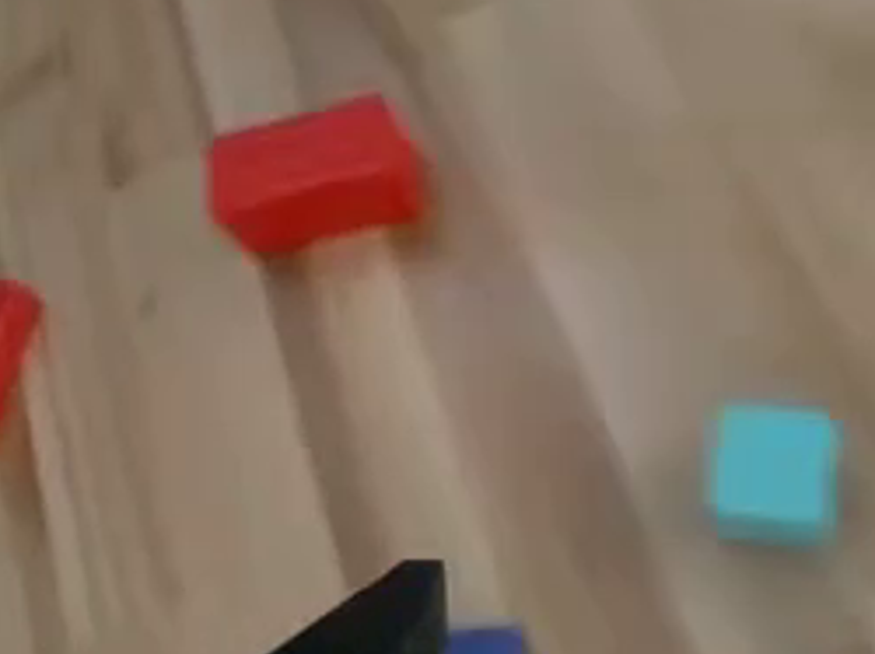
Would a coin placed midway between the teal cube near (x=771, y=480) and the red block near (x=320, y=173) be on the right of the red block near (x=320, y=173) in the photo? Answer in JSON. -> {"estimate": "yes"}
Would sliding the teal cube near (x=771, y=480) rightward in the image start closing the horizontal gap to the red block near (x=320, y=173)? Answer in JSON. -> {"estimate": "no"}
